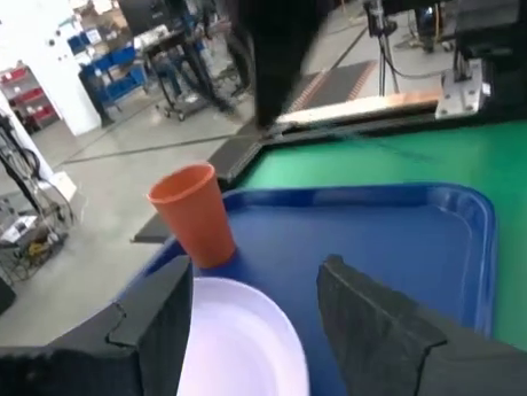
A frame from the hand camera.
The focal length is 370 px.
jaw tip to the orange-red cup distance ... 12.0 in
